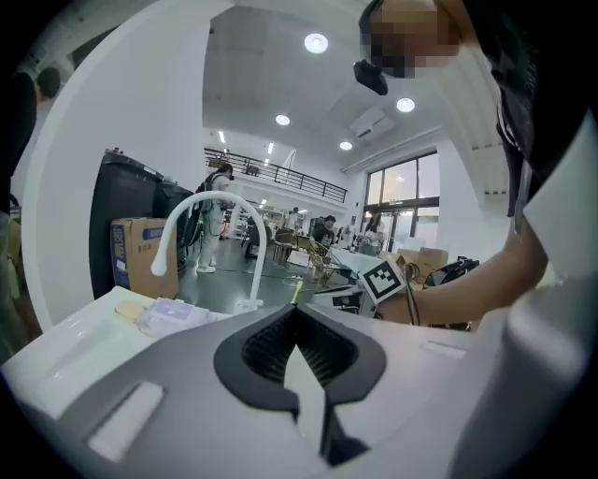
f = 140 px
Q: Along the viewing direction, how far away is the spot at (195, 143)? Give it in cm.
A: 209.4
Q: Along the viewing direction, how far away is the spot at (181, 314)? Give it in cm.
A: 24.3
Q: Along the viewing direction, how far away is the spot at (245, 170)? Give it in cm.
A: 566.1
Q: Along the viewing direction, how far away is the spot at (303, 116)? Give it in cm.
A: 456.0
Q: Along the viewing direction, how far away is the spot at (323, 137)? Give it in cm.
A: 550.2
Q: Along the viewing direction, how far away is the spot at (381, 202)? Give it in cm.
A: 539.1
